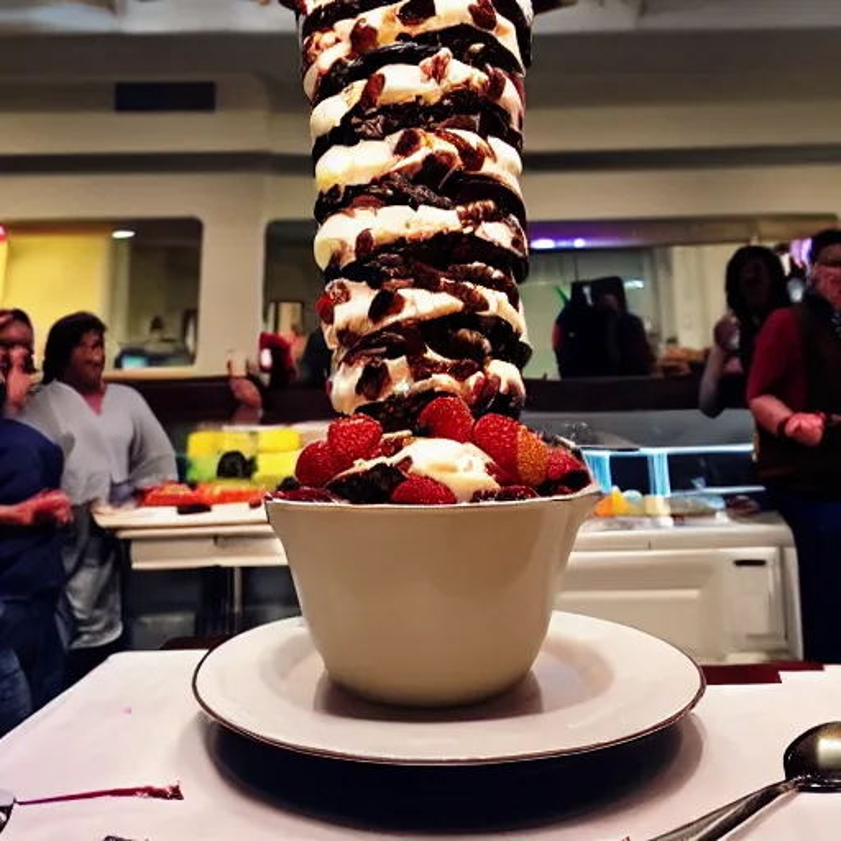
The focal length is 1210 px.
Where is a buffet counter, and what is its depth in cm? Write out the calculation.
Position in the image: (603, 574)
Endpoints: (101, 519), (795, 593)
Size in the image = sqrt((795 - 101)**2 + (593 - 519)**2) = 698 px
Physical size ~ 252.9 cm
Distance from the camera = focal length * physical size / size in the image = 1210 * 252.9 / 698 = 438.4 cm
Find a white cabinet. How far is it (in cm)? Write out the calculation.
Position in the image: (687, 597)
Endpoints: (564, 580), (789, 611)
Size in the image = sqrt((789 - 564)**2 + (611 - 580)**2) = 227 px
Physical size ~ 82.2 cm
Distance from the camera = focal length * physical size / size in the image = 1210 * 82.2 / 227 = 438.2 cm
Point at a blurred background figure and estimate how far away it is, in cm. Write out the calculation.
Position in the image: (96, 477)
Endpoints: (89, 312), (102, 661)
Size in the image = sqrt((102 - 89)**2 + (661 - 312)**2) = 349 px
Physical size ~ 132.6 cm
Distance from the camera = focal length * physical size / size in the image = 1210 * 132.6 / 349 = 459.7 cm
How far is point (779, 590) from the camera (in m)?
4.347
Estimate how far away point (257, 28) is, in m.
4.823
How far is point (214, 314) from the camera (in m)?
4.864
